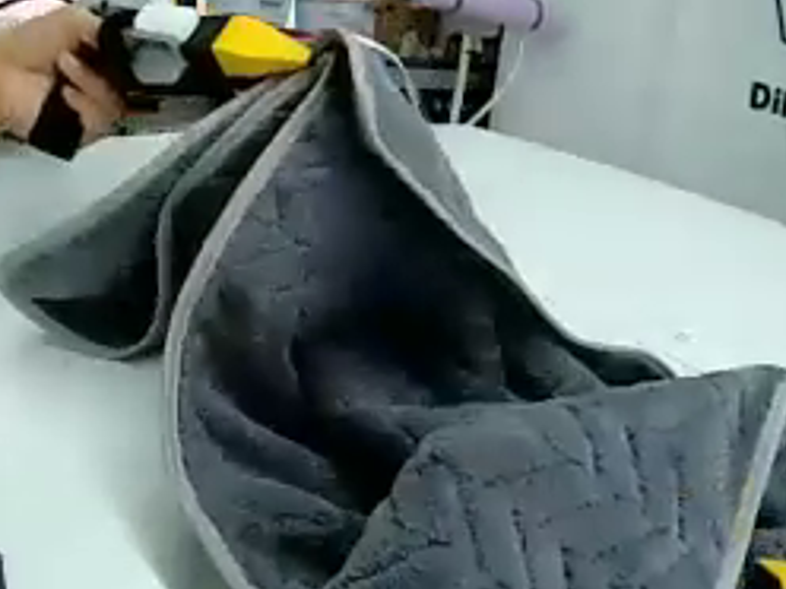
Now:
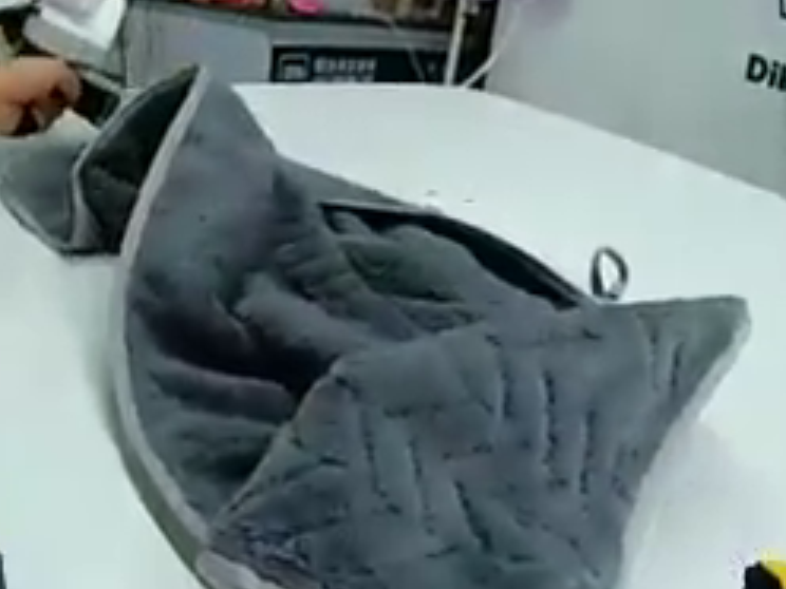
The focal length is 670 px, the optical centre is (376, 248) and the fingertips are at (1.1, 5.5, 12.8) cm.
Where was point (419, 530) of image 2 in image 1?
out of view
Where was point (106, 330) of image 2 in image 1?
[153, 400]
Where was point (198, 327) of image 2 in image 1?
[258, 396]
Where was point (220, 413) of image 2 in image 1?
[277, 481]
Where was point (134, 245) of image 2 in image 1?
[189, 312]
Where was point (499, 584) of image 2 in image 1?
out of view
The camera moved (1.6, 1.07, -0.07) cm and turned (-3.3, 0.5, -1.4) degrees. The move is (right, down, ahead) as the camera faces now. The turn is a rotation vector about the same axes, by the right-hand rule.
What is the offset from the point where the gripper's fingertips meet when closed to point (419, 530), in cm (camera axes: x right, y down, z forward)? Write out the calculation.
Same point in image 1: out of view, so can't triangulate
Depth ≈ 16.0 cm
Right of the camera ≈ 1.1 cm
Down from the camera ≈ 7.2 cm
Offset = (right, down, depth) - fingertips = (1.1, 7.2, 16.0) - (1.1, 5.5, 12.8) = (0.0, 1.7, 3.2) cm
Would the fingertips close on that exact spot? no
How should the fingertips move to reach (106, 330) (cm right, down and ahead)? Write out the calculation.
Same point in image 1: (153, 400)
Lens distortion: too large to triangulate
Depth ≈ 30.7 cm
Right of the camera ≈ -13.2 cm
Down from the camera ≈ 4.1 cm
Offset = (right, down, depth) - fingertips = (-13.2, 4.1, 30.7) - (1.1, 5.5, 12.8) = (-14.3, -1.4, 17.9) cm
Would the fingertips close on that exact spot? no
